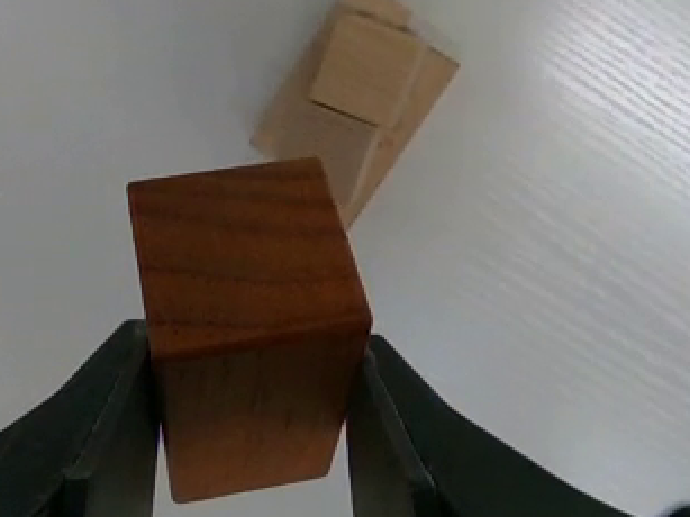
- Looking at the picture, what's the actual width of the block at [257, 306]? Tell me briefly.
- Measured across, the block at [257, 306] comes to 0.029 m.
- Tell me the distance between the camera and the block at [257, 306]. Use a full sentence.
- From the viewpoint of this photo, the block at [257, 306] is 0.117 m away.
